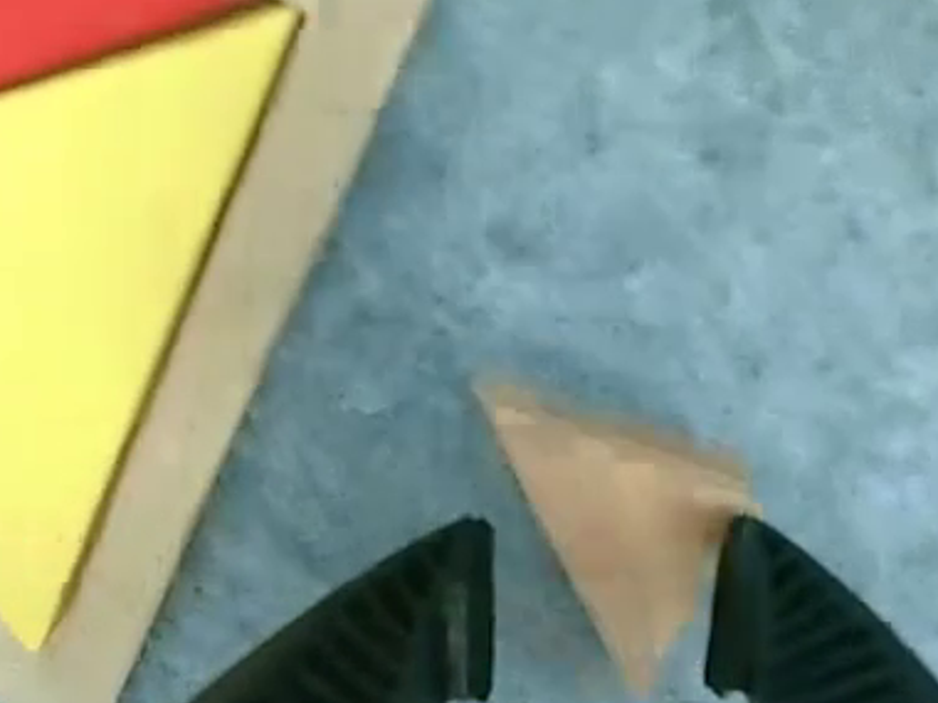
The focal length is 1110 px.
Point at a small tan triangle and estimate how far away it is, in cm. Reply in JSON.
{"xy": [630, 506], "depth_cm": 12.7}
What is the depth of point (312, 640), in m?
0.103
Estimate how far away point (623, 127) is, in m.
0.114
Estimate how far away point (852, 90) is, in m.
0.111
